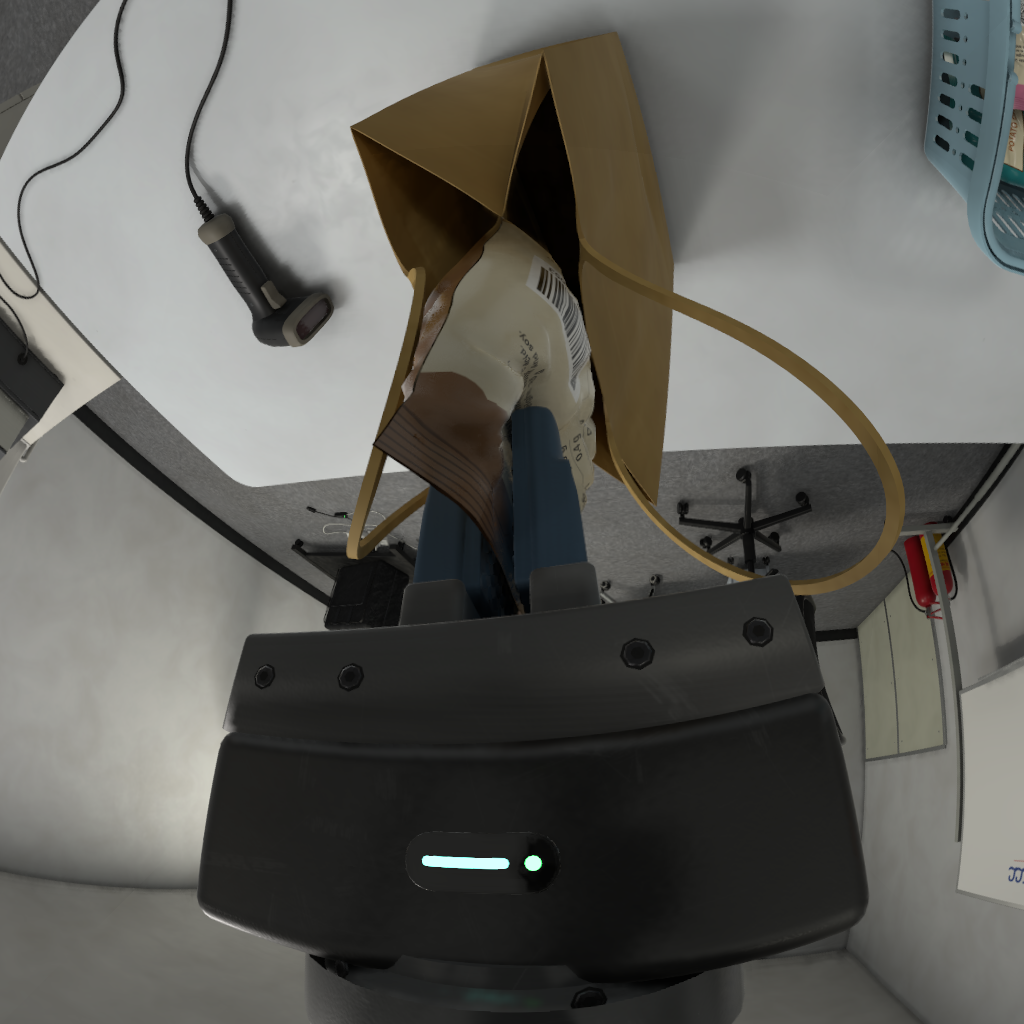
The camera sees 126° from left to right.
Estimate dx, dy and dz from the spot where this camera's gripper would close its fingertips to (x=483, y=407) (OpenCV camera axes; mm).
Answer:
(-5, -4, -55)

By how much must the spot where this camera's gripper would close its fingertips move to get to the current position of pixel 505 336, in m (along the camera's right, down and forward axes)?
(-0.002, -0.023, -0.038)

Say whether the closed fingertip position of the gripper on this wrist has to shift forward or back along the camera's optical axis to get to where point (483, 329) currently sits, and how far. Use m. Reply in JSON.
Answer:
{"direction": "back", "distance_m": 0.043}

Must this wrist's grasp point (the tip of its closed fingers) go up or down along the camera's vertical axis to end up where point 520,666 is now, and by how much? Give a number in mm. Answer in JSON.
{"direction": "down", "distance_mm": 35}

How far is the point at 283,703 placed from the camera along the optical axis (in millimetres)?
65

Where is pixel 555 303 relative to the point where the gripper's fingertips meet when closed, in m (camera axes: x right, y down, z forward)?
(0.011, -0.040, -0.020)

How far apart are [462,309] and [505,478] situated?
37 millimetres

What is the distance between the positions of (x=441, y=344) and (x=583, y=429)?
8.4cm

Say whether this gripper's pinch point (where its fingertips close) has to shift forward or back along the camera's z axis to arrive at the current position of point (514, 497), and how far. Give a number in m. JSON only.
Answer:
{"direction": "back", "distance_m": 0.035}

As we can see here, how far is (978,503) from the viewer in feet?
4.600

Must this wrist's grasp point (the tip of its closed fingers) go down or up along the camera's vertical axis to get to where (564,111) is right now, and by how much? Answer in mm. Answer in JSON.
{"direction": "up", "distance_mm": 90}

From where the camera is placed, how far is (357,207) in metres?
0.318

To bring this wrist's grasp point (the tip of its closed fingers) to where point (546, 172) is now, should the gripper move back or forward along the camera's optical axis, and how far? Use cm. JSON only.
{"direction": "forward", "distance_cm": 15.0}

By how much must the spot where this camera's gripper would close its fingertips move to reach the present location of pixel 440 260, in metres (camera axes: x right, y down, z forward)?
(-0.027, -0.079, 0.023)

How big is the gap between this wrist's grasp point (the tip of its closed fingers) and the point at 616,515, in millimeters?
2032

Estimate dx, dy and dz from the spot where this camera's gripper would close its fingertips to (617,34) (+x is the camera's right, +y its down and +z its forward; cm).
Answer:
(6.5, -28.6, 4.6)

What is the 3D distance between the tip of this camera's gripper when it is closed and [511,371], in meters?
0.047

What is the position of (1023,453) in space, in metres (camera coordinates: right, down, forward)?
(2.041, -0.233, 1.042)

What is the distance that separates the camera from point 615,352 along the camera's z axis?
0.178 metres

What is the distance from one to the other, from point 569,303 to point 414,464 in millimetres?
76
